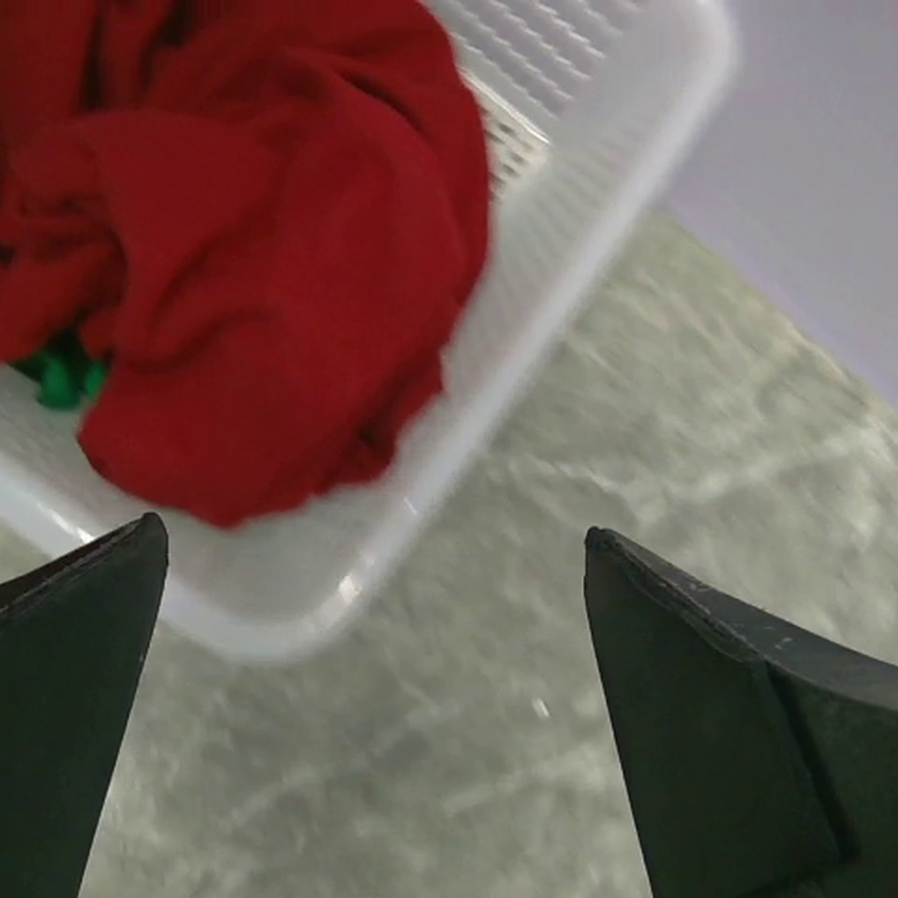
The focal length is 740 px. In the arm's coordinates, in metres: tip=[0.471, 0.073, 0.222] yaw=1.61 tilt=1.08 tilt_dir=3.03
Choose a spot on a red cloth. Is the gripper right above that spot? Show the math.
Red cloth: pixel (227, 188)
Going straight down, the gripper lands at: (296, 559)
Error right in the picture ≈ -0.032 m
Error up in the picture ≈ 0.116 m
Picture right, in the arm's axes = (cos(yaw), sin(yaw)) = (cos(1.61), sin(1.61)) = (-0.039, 0.999)
Picture up, in the arm's axes = (-sin(yaw), cos(yaw)) = (-0.999, -0.039)
Move = error right × picture right + error up × picture up = -0.032 × (-0.039, 0.999) + 0.116 × (-0.999, -0.039) = (-0.115, -0.036) m
New position = tip + move = (0.471, 0.073) + (-0.115, -0.036) = (0.356, 0.037) m
Length of the move = √((-0.115)² + (-0.036)²) = 0.121 m
Lined up (within 0.02 m)? 0.121 ≥ 0.02, so no
